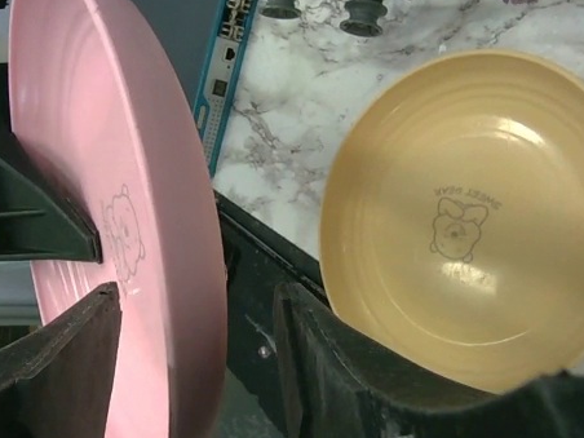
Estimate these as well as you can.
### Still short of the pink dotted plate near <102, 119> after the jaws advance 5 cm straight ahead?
yes

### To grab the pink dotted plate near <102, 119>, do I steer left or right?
left

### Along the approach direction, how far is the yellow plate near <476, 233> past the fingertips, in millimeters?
106 mm

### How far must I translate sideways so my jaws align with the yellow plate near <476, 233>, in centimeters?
15.7 cm right

